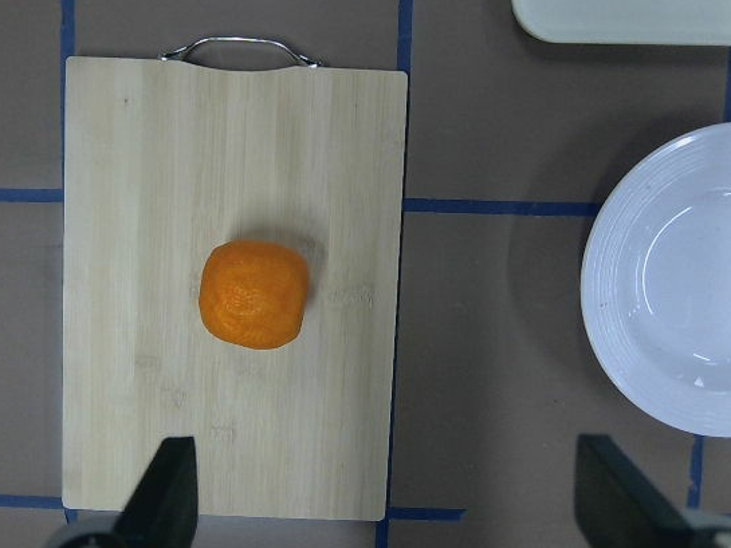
If the image were mirrored left to right before planning, on which side, left or right, would the plate at (669, 265) appear?
A. left B. right
Answer: A.
Is the plate at (669, 265) lost if only the right half of the frame is kept?
A. no B. yes
Answer: A.
